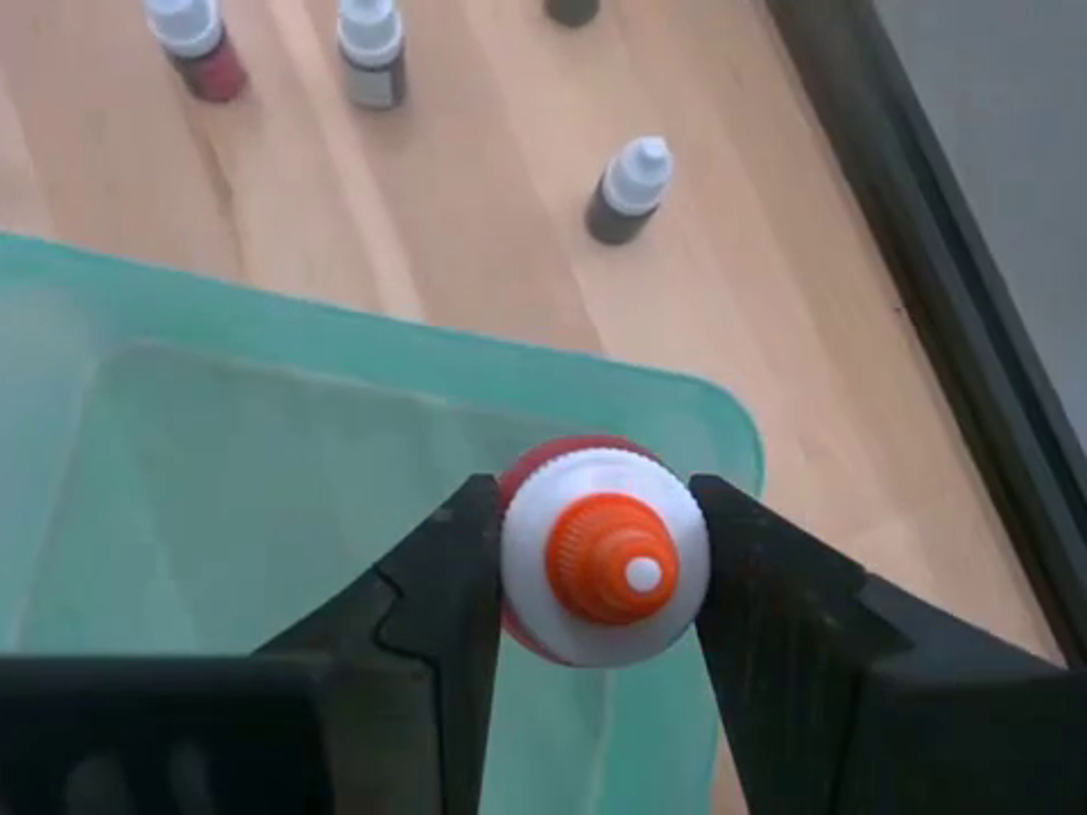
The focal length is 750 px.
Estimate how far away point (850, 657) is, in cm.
6.2
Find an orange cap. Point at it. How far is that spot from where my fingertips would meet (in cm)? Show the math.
Where the fingertips would meet: pixel (588, 533), depth ≈ 10.9 cm
Orange cap: pixel (612, 558), depth ≈ 9.5 cm
Ahead = object depth − fingertip depth = 9.5 − 10.9 = -1.4 cm
Right of the fingertips ≈ 0.2 cm
Down from the fingertips ≈ 0.1 cm
Total distance = √(ahead² + right² + down²) = √((-1.4)² + 0.2² + 0.1²) = 1.4 cm
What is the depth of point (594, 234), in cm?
24.6
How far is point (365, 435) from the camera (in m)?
0.224
